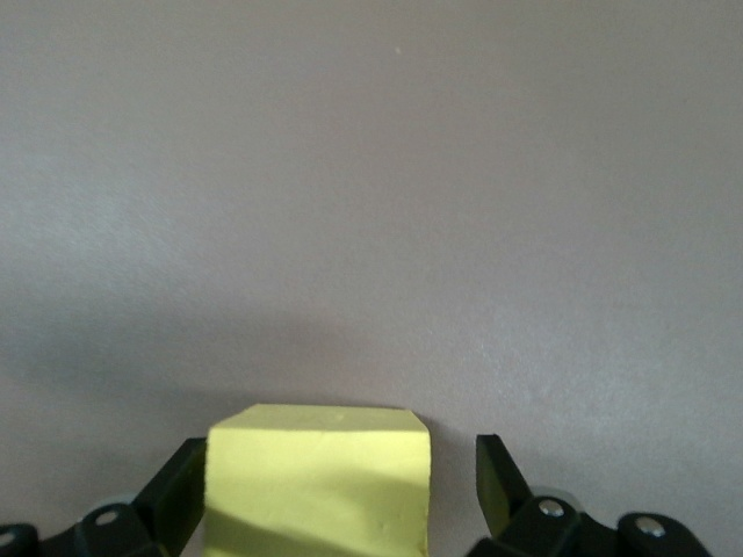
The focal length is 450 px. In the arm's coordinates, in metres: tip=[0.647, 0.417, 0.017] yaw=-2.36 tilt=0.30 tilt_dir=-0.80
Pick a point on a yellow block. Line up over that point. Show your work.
Yellow block: at (308, 480)
Going straight down, the gripper lands at: (344, 443)
Offset right in the image ≈ -0.008 m
Offset up in the image ≈ -0.004 m
Image right, in the arm's axes = (cos(yaw), sin(yaw)) = (cos(-2.36), sin(-2.36)) = (-0.710, -0.704)
Image up, in the arm's axes = (-sin(yaw), cos(yaw)) = (0.704, -0.710)
Move = offset right × image right + offset up × image up = -0.008 × (-0.710, -0.704) + (-0.004) × (0.704, -0.710) = (0.003, 0.008) m
New position = tip + move = (0.647, 0.417) + (0.003, 0.008) = (0.650, 0.425) m
Distance to move = √(0.003² + 0.008²) = 0.009 m
Lined up to begin with (within 0.02 m)? 0.009 < 0.02, so yes
